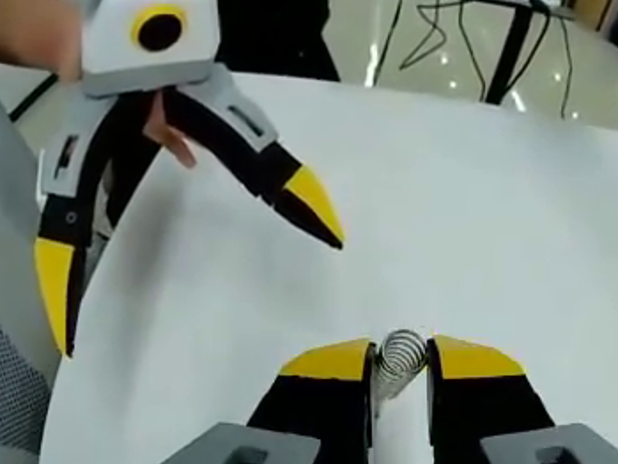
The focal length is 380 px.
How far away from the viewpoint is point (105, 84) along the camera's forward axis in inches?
5.91

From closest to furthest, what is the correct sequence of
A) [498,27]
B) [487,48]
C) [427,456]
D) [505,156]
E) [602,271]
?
1. [427,456]
2. [602,271]
3. [505,156]
4. [487,48]
5. [498,27]

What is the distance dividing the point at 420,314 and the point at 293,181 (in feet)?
0.415

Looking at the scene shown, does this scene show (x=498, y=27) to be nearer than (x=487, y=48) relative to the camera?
No

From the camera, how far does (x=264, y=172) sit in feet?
0.653

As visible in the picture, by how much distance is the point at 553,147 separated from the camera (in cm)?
36.9

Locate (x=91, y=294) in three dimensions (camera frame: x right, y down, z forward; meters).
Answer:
(-0.167, 0.052, 0.248)

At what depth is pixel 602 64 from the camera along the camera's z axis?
257.9 cm

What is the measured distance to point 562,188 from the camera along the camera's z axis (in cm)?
32.4

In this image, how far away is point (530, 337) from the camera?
22.6 centimetres

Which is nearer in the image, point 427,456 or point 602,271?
point 427,456

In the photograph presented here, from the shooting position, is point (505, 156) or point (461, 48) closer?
point (505, 156)

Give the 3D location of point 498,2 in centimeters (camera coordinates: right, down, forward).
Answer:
(21.4, -26.9, 33.8)

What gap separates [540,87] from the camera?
208.2 centimetres

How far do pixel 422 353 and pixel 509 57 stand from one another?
2.268ft

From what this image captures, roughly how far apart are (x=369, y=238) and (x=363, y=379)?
7.99 inches

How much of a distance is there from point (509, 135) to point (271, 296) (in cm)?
32.6

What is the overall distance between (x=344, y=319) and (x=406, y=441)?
9.0 centimetres

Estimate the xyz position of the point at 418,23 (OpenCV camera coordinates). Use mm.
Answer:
(777, -1558, 2409)

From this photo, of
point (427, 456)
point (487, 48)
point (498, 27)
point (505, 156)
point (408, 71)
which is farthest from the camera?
point (498, 27)

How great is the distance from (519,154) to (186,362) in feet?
1.234

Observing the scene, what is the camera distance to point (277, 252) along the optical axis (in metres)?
0.278

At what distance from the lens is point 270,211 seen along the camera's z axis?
0.994 ft
